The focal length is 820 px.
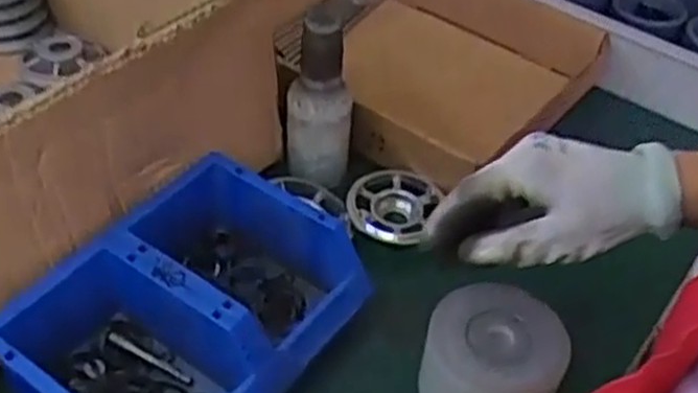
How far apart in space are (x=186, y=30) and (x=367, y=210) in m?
0.206

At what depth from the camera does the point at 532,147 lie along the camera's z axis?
47.3 centimetres

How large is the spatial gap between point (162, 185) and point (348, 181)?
0.162 m

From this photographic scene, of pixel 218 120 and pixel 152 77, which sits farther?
pixel 218 120

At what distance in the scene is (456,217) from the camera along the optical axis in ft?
1.570

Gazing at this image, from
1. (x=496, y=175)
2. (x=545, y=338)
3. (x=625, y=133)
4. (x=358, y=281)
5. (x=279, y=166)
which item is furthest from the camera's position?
(x=625, y=133)

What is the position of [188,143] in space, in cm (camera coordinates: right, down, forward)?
(-12.0, -3.9, 61.1)

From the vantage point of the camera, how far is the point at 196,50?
56.6cm

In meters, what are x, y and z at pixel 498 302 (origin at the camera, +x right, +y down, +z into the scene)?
(0.097, 0.069, 0.536)

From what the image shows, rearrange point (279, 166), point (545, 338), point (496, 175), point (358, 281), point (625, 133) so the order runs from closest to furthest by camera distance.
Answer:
point (496, 175), point (545, 338), point (358, 281), point (279, 166), point (625, 133)

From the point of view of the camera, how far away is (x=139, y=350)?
22.11 inches

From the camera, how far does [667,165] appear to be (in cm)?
47.7

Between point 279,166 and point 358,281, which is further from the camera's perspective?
point 279,166

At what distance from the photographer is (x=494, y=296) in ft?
1.773

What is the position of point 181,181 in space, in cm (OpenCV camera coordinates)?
(-11.9, -1.1, 58.1)

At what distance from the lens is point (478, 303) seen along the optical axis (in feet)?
1.756

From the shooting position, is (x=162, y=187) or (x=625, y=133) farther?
(x=625, y=133)

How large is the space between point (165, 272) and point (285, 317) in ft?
0.362

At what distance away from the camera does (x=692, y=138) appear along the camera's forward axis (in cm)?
82.3

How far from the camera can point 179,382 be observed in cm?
55.0

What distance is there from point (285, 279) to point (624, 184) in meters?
0.267

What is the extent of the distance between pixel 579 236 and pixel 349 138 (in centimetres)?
26.0

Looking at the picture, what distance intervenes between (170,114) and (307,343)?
189 mm
